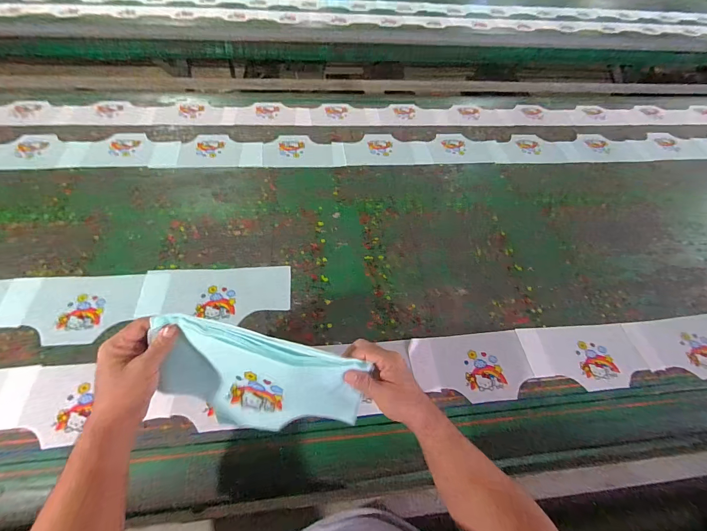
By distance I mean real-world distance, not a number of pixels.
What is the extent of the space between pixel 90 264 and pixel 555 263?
1.073 metres

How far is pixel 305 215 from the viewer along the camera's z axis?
0.863 m

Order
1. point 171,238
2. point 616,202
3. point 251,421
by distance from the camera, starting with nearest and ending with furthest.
point 251,421
point 171,238
point 616,202

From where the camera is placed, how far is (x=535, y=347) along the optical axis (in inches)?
27.90

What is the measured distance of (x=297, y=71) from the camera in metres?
1.904

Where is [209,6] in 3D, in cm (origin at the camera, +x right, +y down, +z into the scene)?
(-65.0, -117.1, 151.9)

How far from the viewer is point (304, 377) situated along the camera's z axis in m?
0.476

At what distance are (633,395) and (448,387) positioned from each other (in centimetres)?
36.7

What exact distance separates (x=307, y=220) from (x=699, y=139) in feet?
4.832

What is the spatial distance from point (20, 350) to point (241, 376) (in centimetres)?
47.2

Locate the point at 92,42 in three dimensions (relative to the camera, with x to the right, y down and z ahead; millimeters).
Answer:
(-1158, -989, 1489)

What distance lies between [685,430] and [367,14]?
1916 mm

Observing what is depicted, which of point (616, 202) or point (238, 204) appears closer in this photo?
point (238, 204)

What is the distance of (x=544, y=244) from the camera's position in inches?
34.40

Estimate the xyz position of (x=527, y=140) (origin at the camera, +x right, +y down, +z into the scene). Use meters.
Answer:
(0.587, -0.421, 1.144)

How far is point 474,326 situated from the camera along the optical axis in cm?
72.7

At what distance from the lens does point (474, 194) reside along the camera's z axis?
963 mm

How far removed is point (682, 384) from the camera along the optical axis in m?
0.660

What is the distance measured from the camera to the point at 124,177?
0.891 metres

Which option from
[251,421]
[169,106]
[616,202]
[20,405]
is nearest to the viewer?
[251,421]

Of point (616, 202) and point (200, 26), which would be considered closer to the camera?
point (616, 202)

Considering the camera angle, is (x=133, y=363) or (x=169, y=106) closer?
(x=133, y=363)

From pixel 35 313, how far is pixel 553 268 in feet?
3.683
